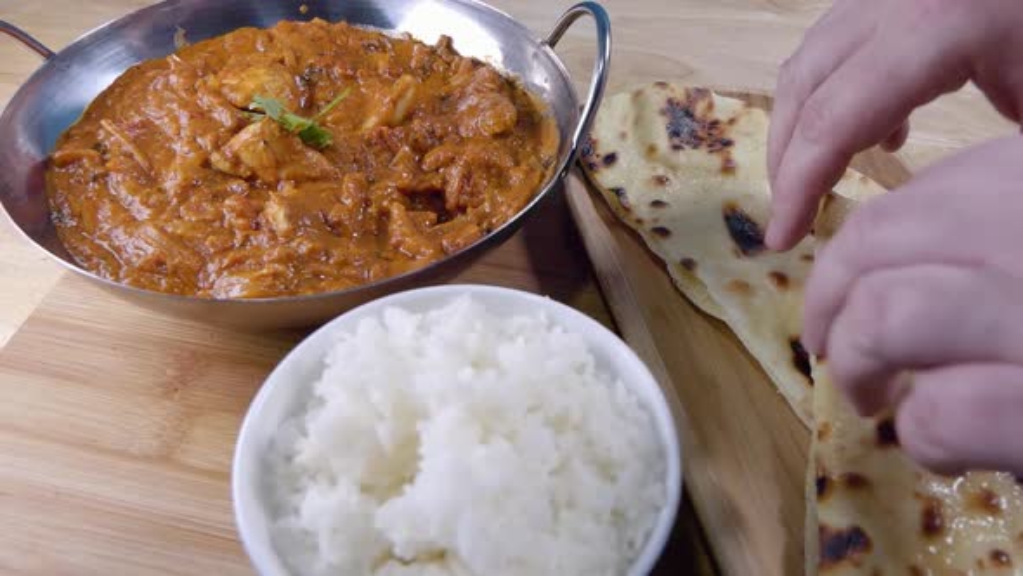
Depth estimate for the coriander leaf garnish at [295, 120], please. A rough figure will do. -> 41 cm
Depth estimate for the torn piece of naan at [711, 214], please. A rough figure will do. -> 40 cm
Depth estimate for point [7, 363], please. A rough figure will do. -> 38 cm
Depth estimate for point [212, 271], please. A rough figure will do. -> 38 cm
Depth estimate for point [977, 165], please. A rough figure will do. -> 24 cm
